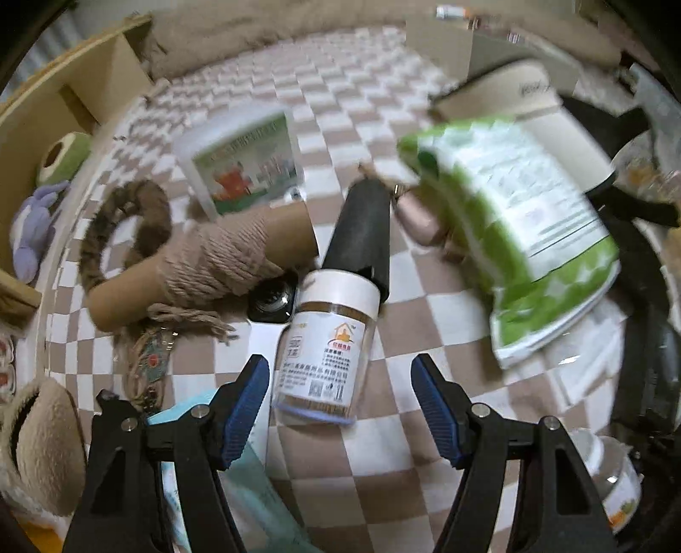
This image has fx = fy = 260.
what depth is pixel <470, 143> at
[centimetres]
14.3 cm
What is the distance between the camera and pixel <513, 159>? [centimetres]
13.0 cm
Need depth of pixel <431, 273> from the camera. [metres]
0.179 m
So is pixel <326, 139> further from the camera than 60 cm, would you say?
No
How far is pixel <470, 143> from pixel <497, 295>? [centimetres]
10.5 cm
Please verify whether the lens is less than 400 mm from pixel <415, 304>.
Yes
